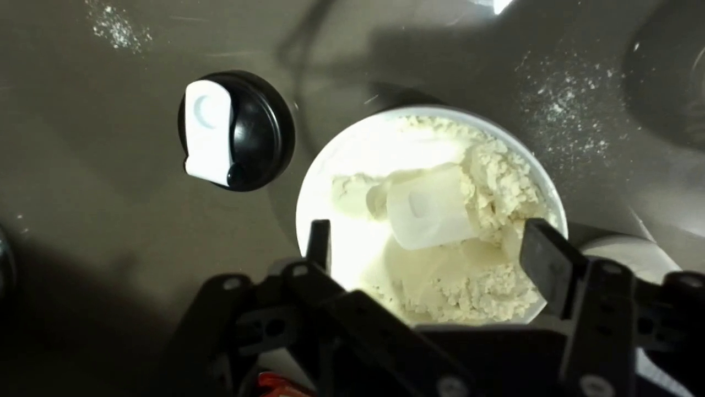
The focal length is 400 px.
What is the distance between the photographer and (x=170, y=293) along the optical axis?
0.43 metres

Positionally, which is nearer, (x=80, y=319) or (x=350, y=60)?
(x=350, y=60)

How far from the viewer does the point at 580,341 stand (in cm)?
8.0

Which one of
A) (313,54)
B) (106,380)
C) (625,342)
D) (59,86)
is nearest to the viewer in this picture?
(625,342)

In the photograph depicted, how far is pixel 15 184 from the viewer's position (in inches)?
16.98

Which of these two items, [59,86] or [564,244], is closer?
[564,244]

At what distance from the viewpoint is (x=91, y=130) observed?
375 mm

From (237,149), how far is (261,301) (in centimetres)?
20.7

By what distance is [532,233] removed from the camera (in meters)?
0.15

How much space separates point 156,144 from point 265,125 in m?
0.13

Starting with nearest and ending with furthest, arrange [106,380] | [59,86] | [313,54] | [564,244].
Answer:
[564,244]
[313,54]
[59,86]
[106,380]

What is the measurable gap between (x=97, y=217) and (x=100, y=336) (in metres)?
0.17

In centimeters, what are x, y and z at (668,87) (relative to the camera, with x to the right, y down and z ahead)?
(18.7, -6.6, 24.1)

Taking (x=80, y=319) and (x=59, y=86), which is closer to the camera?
(x=59, y=86)

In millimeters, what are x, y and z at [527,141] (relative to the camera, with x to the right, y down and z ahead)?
(117, -39, 274)

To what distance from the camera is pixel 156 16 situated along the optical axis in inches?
12.42

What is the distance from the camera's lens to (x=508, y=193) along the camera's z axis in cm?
22.5

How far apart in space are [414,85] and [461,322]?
0.533 feet

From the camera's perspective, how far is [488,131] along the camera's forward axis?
0.710 ft

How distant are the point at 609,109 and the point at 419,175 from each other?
0.408ft

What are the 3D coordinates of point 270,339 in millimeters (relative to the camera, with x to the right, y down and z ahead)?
(-24, 40, 116)

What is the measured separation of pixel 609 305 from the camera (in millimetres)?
94

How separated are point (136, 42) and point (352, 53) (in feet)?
0.60
